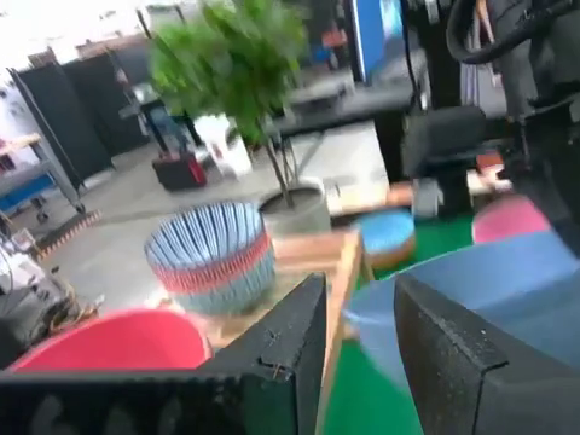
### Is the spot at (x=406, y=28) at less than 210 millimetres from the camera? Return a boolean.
False

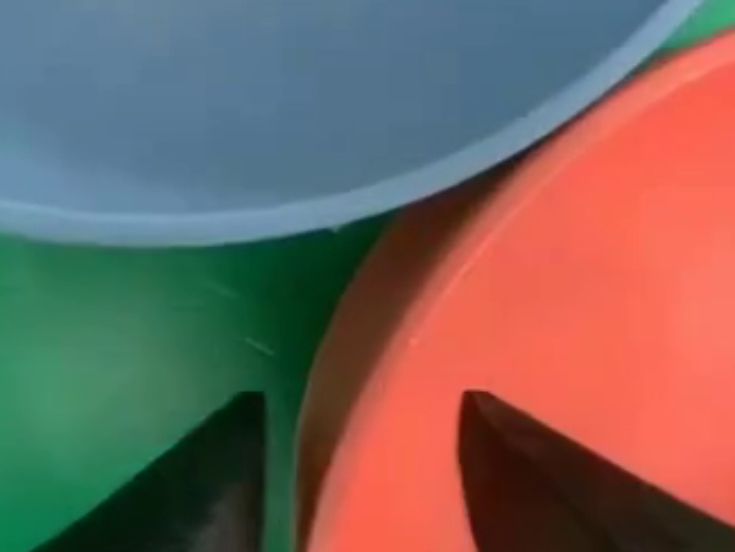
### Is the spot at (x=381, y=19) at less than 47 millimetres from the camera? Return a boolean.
False

